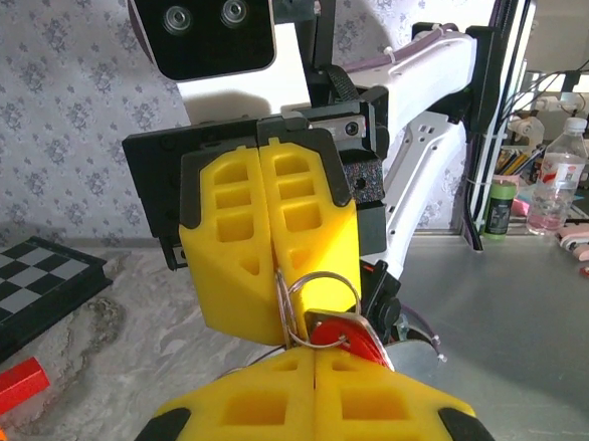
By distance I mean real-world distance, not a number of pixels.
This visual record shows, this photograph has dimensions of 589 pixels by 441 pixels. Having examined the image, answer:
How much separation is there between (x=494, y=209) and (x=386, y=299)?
16.67 inches

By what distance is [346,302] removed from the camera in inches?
4.45

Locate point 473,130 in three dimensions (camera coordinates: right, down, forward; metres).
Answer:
(0.208, -0.105, 0.449)

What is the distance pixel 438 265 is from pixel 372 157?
0.568 m

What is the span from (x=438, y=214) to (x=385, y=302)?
0.414m

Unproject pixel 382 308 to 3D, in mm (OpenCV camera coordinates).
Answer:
(94, 94, 417)

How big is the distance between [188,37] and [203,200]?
5.6 cm

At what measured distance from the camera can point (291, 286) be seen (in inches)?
3.71

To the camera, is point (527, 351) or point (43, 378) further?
point (527, 351)

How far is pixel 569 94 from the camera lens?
3.296 feet

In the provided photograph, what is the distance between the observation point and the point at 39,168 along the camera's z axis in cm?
75.0

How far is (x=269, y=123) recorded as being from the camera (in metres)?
0.145

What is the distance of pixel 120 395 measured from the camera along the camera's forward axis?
0.467 m

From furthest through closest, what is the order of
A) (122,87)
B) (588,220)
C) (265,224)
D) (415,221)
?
(588,220) > (122,87) > (415,221) > (265,224)

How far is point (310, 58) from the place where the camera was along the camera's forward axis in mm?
232

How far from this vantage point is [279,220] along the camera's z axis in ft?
0.360

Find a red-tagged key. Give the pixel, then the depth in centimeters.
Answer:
[340, 334], 8.5 centimeters

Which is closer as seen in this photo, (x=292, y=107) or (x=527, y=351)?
(x=292, y=107)

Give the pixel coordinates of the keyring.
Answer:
(323, 274)
